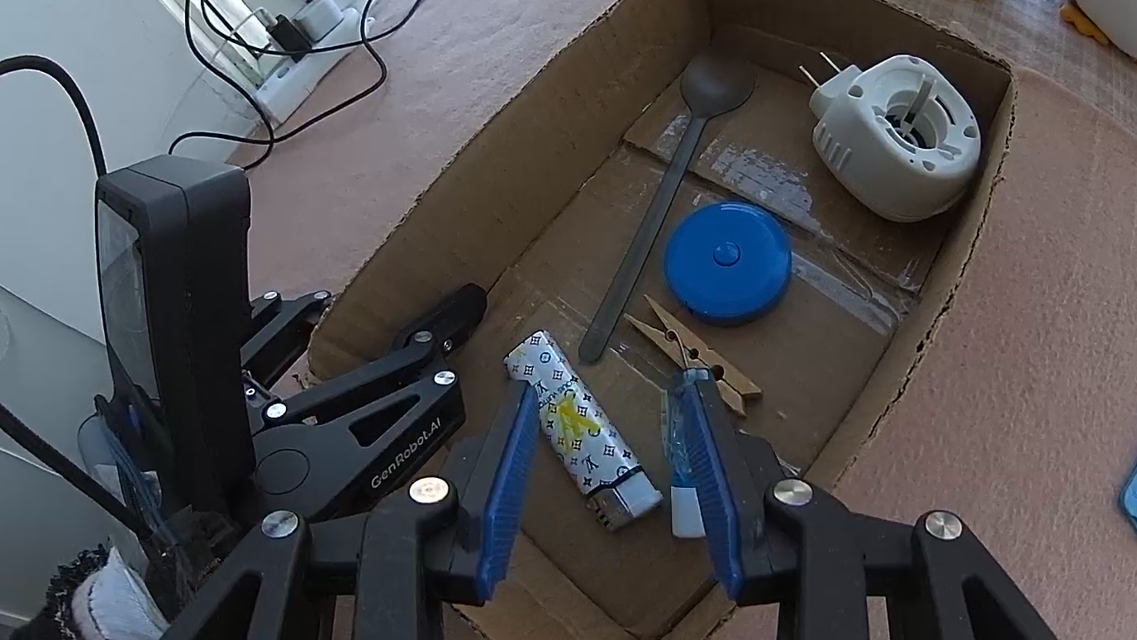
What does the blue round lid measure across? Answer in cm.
4.9
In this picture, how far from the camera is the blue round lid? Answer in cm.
19.1
